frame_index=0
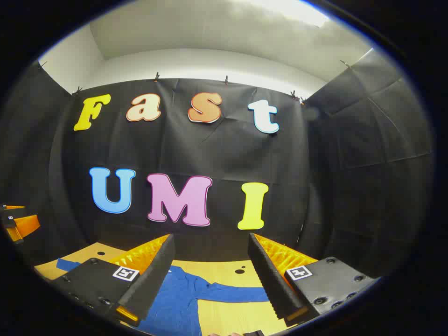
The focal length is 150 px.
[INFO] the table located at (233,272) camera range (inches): 25.0
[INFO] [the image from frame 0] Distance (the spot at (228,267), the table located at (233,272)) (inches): 3.2
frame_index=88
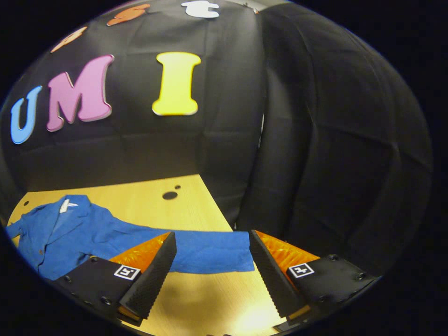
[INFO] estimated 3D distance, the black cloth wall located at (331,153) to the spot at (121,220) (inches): 28.5
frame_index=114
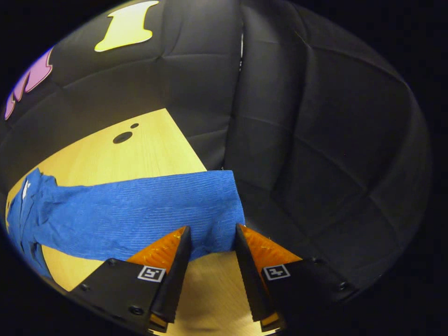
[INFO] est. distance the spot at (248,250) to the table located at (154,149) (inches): 9.4
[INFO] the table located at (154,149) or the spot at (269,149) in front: table located at (154,149)
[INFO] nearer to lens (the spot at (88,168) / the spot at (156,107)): spot at (88,168)
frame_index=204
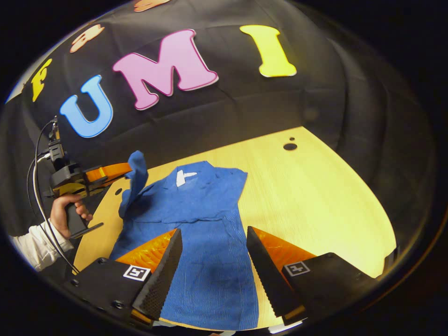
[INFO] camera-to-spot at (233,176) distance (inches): 18.4
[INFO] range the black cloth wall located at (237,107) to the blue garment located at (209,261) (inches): 22.6
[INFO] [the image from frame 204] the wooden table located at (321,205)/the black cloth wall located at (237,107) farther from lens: black cloth wall
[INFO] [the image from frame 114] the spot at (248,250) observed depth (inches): 3.7
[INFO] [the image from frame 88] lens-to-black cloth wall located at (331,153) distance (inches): 17.1
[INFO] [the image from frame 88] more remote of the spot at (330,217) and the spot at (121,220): spot at (330,217)
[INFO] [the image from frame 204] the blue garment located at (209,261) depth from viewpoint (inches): 10.0
